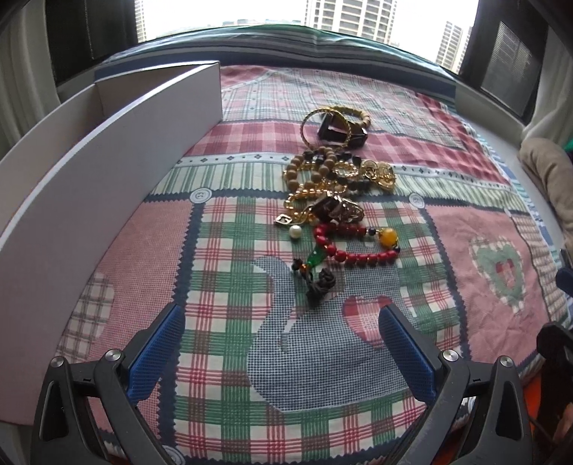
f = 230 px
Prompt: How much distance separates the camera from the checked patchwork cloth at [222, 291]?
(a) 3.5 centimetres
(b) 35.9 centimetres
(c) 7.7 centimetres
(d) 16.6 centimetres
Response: d

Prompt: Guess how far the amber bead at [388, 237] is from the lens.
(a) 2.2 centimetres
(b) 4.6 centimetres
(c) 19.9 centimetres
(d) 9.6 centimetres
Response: c

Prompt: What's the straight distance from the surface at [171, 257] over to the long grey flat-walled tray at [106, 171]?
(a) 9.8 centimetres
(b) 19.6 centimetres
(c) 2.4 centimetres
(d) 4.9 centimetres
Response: a

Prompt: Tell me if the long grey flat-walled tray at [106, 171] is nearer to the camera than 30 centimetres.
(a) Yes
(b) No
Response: a

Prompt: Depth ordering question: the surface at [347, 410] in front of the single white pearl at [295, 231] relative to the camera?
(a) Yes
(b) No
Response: a

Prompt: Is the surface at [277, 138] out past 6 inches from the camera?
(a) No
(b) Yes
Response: b

